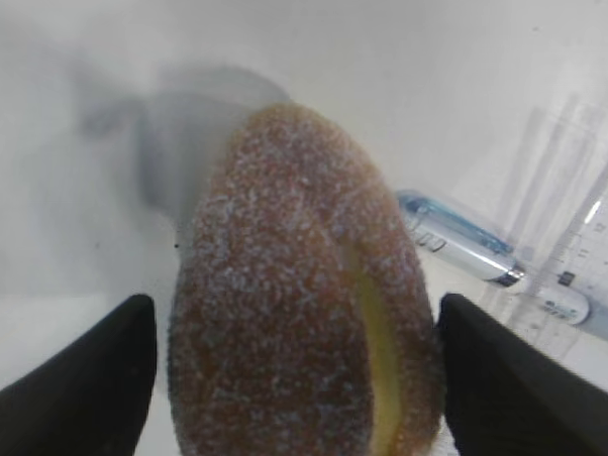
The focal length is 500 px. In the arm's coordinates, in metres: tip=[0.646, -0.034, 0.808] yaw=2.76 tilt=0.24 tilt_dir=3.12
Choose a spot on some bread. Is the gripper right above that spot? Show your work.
Bread: at (304, 354)
Where the gripper would land: (295, 329)
Error right in the image ≈ -0.004 m
Error up in the image ≈ 0.010 m, after correcting for the viewing angle (in raw pixels, the point is below the landing spot)
Image right, in the arm's axes = (cos(yaw), sin(yaw)) = (cos(2.76), sin(2.76)) = (-0.928, 0.372)
Image up, in the arm's axes = (-sin(yaw), cos(yaw)) = (-0.372, -0.928)
Move = error right × image right + error up × image up = -0.004 × (-0.928, 0.372) + 0.010 × (-0.372, -0.928) = (0.000, -0.011) m
New position = tip + move = (0.646, -0.034) + (0.000, -0.011) = (0.646, -0.045) m
Distance to move = √(0.000² + (-0.011)²) = 0.011 m
Lined up (within 0.02 m)? 0.011 < 0.02, so yes
